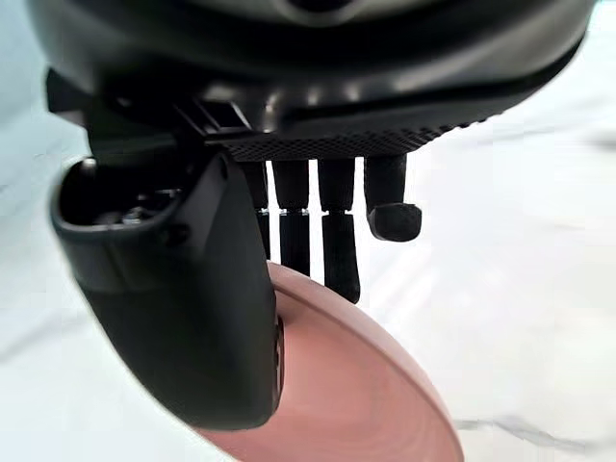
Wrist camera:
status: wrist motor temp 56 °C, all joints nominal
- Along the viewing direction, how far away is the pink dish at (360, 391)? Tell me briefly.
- It's 12.9cm away.
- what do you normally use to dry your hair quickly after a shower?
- a hair dryer
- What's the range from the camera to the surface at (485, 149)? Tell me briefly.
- Close to 52.8cm.
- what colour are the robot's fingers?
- black
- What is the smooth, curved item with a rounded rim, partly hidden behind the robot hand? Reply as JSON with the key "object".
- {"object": "dish"}
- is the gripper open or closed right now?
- Open, fingers mostly extended
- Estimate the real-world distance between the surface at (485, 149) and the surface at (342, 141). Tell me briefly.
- ~55.0cm
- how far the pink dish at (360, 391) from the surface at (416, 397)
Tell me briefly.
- The distance is about 2.6cm.
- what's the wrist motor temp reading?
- 56 °C
